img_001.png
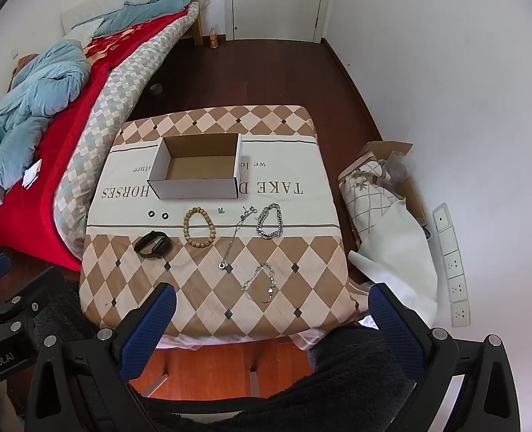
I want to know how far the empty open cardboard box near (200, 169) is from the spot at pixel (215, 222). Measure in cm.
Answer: 14.0 centimetres
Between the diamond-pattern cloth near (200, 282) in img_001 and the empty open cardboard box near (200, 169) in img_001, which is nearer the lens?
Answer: The diamond-pattern cloth
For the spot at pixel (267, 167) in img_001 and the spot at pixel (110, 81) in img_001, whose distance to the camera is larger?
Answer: The spot at pixel (110, 81) in img_001
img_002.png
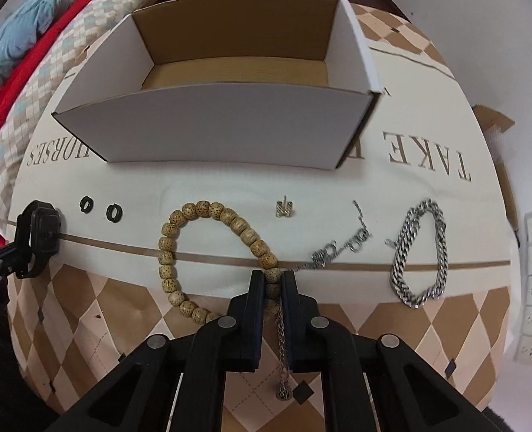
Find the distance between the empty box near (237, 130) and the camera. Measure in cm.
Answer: 10.7 centimetres
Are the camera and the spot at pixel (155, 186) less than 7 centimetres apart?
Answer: No
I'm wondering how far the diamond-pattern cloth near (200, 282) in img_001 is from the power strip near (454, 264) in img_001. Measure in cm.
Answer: 79.7 centimetres
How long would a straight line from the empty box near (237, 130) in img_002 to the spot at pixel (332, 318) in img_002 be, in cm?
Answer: 11.2 centimetres
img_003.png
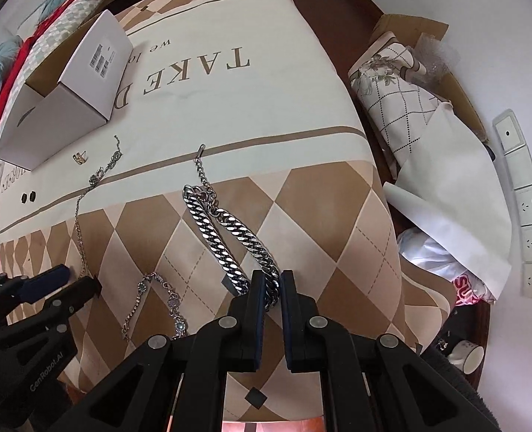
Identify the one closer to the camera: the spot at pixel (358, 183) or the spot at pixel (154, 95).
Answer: The spot at pixel (358, 183)
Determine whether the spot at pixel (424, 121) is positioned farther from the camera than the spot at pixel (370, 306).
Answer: Yes
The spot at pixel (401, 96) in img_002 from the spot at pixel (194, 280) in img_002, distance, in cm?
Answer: 21.6 centimetres
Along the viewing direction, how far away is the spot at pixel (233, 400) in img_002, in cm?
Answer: 10.4 centimetres
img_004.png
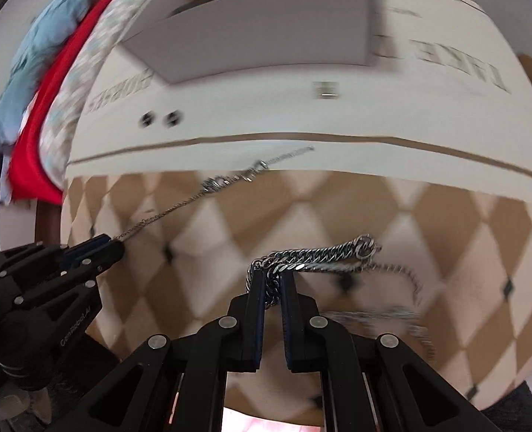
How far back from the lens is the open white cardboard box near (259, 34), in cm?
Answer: 11.3 centimetres
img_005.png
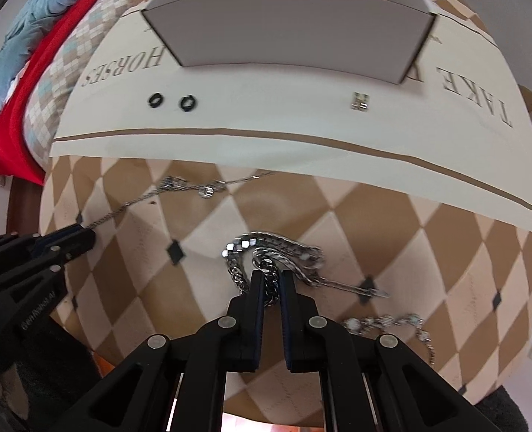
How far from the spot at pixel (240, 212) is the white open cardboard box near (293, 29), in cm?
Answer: 11.9 centimetres
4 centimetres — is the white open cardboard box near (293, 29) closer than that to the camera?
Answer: No
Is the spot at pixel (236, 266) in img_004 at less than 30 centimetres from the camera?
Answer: Yes
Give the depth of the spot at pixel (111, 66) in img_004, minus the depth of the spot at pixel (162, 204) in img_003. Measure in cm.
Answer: 9.1 centimetres
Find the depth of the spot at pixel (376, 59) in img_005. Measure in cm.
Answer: 11.0 centimetres
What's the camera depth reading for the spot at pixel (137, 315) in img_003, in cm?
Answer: 13.3 centimetres
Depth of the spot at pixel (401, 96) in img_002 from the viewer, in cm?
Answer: 15.5 centimetres
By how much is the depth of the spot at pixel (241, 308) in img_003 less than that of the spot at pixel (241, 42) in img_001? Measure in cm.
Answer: 163.1 centimetres
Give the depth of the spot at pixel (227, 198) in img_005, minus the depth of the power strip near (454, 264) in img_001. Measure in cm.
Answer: -44.5 centimetres
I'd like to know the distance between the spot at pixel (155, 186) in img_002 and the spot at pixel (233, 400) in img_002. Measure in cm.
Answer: 14.4 centimetres
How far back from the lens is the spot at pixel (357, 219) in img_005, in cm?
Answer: 12.4 centimetres
